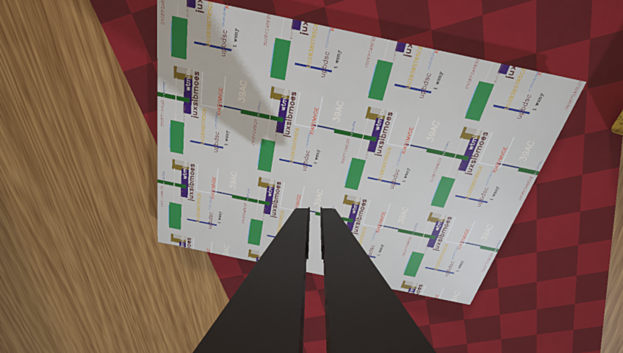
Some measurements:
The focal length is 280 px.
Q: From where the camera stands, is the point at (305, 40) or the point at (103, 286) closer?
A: the point at (305, 40)
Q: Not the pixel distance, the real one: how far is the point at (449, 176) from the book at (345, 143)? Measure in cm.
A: around 6.4 centimetres
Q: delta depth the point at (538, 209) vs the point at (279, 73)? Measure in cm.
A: around 3.6 centimetres
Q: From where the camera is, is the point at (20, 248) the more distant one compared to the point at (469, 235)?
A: yes
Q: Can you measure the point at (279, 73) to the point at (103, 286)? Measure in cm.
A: around 23.0 centimetres
